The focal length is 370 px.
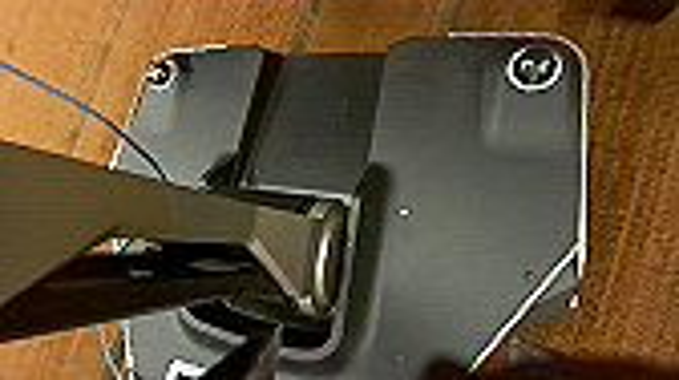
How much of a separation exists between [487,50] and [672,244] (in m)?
0.46

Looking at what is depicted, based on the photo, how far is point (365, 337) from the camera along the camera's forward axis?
0.39 m

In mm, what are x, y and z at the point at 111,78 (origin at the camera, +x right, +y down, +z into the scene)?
(-662, -324, 1061)

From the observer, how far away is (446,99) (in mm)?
437

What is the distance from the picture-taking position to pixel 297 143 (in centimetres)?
52.2

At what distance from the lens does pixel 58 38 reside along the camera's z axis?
1.16 meters

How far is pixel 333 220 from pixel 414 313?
0.13 meters

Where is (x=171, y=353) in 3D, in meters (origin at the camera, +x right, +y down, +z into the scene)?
(-0.219, 0.216, 0.479)

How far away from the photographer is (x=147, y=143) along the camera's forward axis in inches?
22.75

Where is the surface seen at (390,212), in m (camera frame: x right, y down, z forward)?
(0.059, 0.025, 0.416)

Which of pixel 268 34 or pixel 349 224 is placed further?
pixel 268 34

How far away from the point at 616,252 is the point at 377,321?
1.554ft

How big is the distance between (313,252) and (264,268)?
61mm

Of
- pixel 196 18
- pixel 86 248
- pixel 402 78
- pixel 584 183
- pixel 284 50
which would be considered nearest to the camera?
pixel 86 248

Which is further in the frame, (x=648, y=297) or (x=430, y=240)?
(x=648, y=297)

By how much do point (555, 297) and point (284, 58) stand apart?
49.3 centimetres

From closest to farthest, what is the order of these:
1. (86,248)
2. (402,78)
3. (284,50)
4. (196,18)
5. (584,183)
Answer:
(86,248), (584,183), (402,78), (284,50), (196,18)

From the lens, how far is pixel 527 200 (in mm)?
387

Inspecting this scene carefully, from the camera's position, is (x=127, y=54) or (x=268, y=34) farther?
(x=127, y=54)

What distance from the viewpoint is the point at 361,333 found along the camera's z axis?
1.268ft

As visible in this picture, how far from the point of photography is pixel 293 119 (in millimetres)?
539

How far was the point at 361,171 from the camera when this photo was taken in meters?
0.47

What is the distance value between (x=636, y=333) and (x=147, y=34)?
4.252 ft
